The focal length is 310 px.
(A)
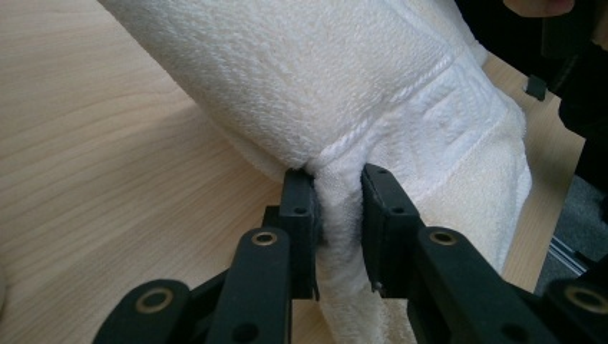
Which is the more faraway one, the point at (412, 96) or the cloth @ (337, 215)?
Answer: The point at (412, 96).
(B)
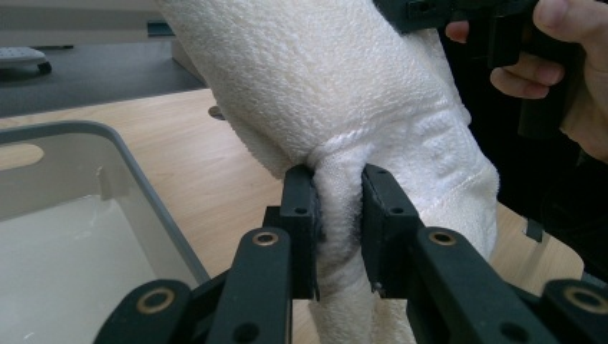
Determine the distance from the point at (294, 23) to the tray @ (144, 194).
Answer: 7.6 inches.
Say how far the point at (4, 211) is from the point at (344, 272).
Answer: 13.1 inches.
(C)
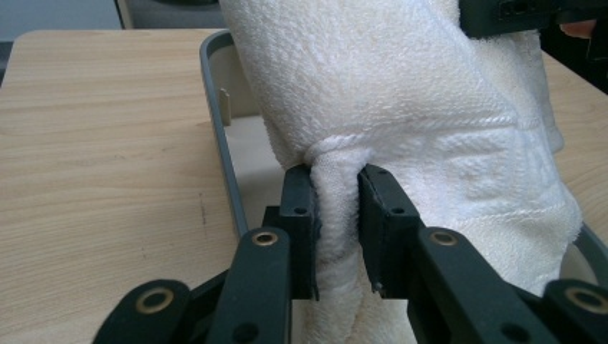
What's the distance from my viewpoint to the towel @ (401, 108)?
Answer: 4.3 inches.
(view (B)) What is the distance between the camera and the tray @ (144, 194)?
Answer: 9.4 inches.
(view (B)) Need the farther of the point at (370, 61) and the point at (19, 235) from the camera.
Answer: The point at (19, 235).
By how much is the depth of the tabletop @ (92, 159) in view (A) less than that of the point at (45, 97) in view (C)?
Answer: 4.7 inches.
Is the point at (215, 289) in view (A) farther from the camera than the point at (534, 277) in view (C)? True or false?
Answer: False.
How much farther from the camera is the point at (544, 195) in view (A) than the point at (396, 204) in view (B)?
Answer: 6.3 inches.
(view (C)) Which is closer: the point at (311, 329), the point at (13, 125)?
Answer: The point at (311, 329).
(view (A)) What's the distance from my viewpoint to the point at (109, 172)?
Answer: 6.4 inches.
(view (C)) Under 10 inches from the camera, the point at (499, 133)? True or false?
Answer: True.
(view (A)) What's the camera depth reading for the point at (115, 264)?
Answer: 5.5 inches.
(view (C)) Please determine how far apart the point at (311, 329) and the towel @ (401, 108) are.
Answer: 3.1 inches.
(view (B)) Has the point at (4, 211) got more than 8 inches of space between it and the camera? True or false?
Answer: True.
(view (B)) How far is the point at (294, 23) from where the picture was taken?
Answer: 4.1 inches.
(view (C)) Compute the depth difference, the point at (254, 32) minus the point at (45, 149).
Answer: -6.1 inches.
